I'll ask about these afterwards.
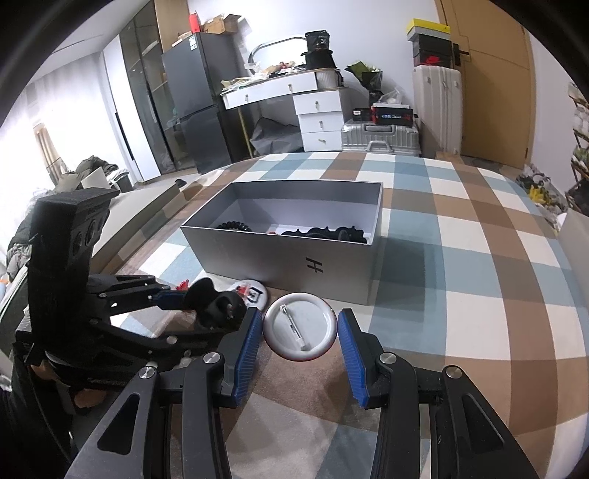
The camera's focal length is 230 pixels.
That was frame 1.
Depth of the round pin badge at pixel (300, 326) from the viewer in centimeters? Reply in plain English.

Looking through the camera, the round pin badge at pixel (300, 326) is about 12.0 centimeters away.

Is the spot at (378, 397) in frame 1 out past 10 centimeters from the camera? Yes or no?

No.

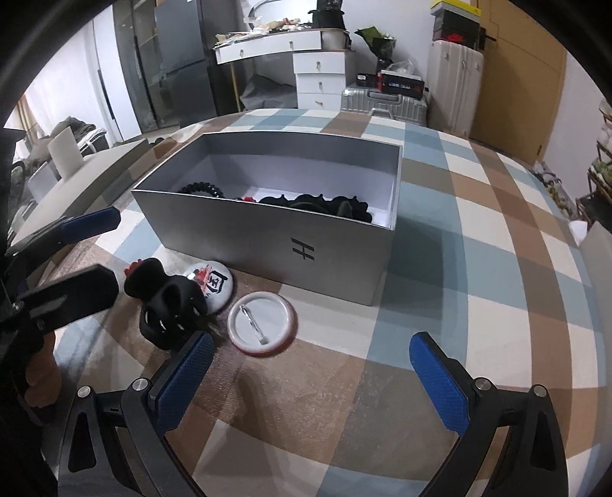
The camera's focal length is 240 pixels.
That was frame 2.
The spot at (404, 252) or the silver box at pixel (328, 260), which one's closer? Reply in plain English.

Out of the silver box at pixel (328, 260) and the spot at (404, 252), closest to the camera is the silver box at pixel (328, 260).

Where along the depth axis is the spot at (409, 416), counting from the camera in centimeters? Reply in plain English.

The image puts the spot at (409, 416) at a depth of 9.9 centimeters.

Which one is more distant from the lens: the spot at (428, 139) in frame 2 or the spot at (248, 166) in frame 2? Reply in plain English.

Between the spot at (428, 139) in frame 2 and the spot at (248, 166) in frame 2, the one lying at greater depth is the spot at (428, 139) in frame 2.

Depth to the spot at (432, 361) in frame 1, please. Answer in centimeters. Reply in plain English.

Measured from the camera, the spot at (432, 361) in frame 1 is 13.1 centimeters away.

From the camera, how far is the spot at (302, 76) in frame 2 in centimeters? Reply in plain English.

As far as I can tell, the spot at (302, 76) in frame 2 is 117.4 centimeters from the camera.

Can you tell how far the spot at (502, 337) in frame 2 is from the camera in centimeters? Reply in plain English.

The spot at (502, 337) in frame 2 appears at a camera distance of 11.9 centimeters.

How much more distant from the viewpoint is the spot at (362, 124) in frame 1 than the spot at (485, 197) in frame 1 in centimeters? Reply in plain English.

From the camera, the spot at (362, 124) in frame 1 is more distant than the spot at (485, 197) in frame 1 by 87.5 centimeters.

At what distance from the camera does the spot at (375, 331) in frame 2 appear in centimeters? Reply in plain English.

The image puts the spot at (375, 331) in frame 2 at a depth of 13.2 centimeters.

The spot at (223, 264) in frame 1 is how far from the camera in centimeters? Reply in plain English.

Seen from the camera, the spot at (223, 264) in frame 1 lies at a depth of 22.0 centimeters.

